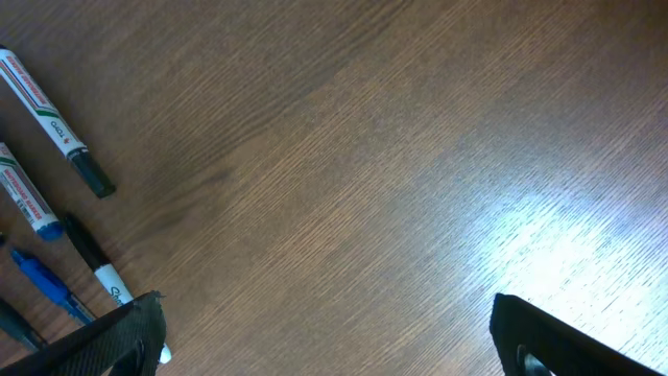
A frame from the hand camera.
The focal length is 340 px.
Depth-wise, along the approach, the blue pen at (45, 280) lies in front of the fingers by 0.127 metres.
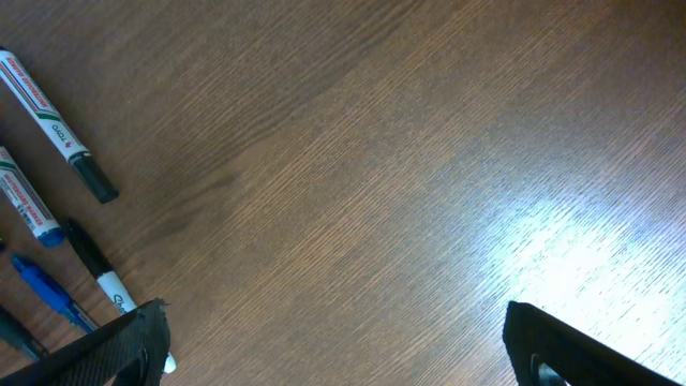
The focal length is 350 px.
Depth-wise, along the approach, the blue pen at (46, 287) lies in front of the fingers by 0.127 metres.
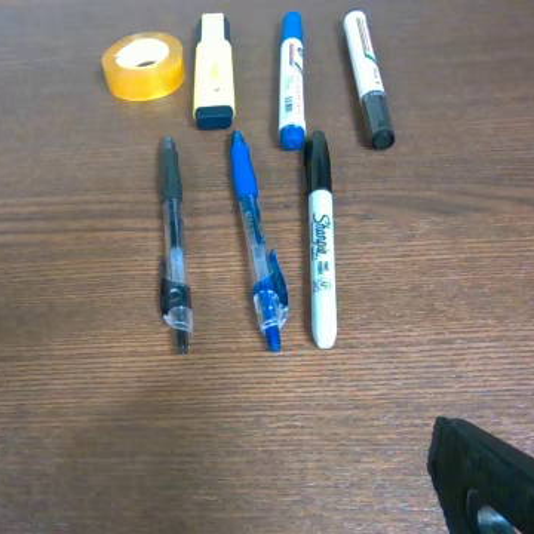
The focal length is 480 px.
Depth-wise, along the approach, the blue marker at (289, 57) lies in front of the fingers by 0.276 metres.
